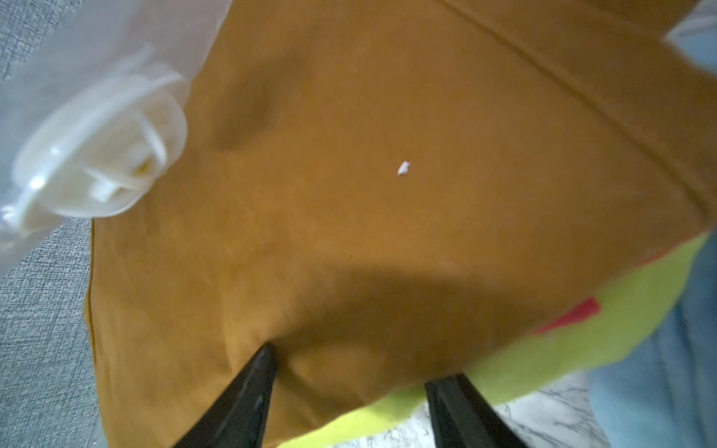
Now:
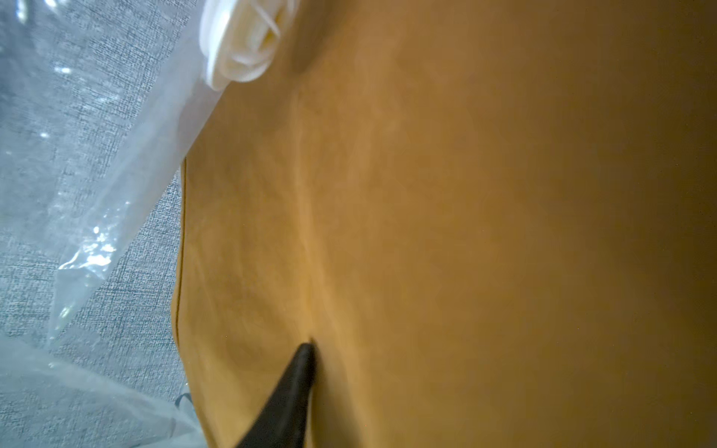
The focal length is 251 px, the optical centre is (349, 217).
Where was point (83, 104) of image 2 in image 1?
out of view
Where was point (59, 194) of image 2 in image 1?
out of view
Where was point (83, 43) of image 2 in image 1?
out of view
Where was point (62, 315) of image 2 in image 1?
out of view
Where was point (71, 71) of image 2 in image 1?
out of view
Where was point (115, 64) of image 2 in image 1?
out of view
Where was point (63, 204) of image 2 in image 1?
out of view
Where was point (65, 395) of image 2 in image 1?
out of view
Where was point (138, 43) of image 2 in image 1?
out of view
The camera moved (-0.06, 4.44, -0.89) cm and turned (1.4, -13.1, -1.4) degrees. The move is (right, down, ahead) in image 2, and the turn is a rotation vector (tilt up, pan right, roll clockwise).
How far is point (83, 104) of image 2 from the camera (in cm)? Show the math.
Same point in image 1: out of view, so can't triangulate
Estimated depth ≈ 41.6 cm
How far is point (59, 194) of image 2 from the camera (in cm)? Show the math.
Same point in image 1: out of view, so can't triangulate
Estimated depth ≈ 42.0 cm
